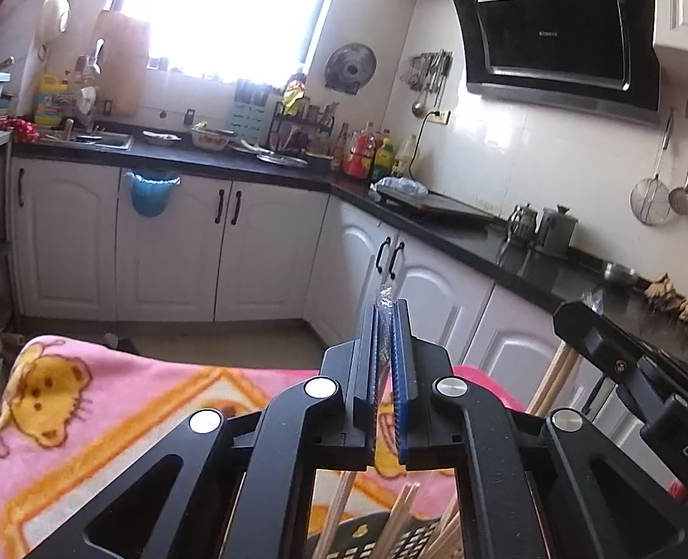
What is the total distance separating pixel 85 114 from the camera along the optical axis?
1075 millimetres

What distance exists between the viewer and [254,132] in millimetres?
1697

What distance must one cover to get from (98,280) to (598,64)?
6.293 ft

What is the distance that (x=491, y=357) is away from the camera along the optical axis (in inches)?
34.21

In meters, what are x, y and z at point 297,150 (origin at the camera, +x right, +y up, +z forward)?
(-0.230, 0.613, 1.684)

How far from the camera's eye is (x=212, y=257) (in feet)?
4.36

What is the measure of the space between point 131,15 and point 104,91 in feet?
1.35

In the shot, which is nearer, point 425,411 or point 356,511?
point 425,411

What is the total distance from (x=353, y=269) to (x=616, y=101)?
3.736 feet

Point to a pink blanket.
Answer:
(80, 422)

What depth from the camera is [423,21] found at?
1.73 metres

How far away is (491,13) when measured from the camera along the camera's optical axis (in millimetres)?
1091

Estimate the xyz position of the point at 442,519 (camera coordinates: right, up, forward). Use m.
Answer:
(0.071, -0.194, 0.240)

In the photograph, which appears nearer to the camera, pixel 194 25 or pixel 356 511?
pixel 356 511

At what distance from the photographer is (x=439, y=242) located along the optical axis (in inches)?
39.03

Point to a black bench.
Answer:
(529, 255)

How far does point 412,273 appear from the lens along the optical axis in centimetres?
111.2

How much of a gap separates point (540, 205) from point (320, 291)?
966mm

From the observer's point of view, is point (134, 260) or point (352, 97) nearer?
point (134, 260)
